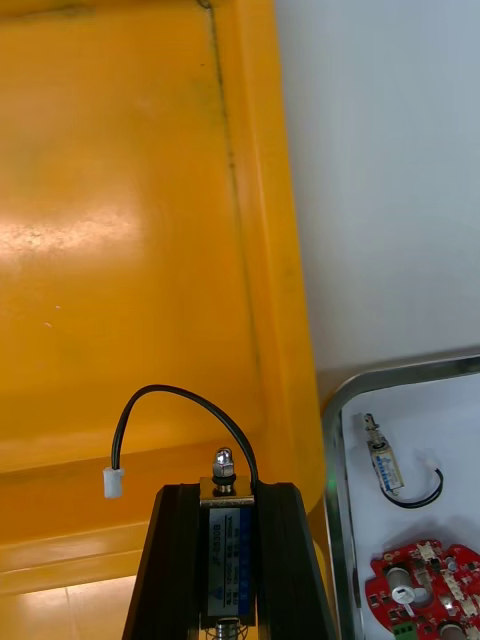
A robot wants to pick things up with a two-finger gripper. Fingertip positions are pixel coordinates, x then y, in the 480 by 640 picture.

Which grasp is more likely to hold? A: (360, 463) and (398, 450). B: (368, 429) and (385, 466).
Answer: A

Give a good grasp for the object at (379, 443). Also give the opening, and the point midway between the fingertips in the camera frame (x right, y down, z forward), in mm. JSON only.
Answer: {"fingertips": [[353, 463], [403, 444]], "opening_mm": 37, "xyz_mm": [101, 98, 267]}

